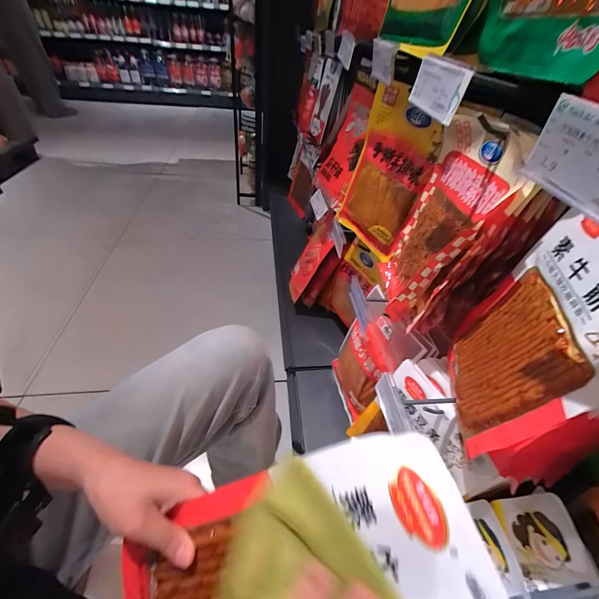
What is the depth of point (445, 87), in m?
0.28
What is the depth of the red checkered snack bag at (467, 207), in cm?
40.0
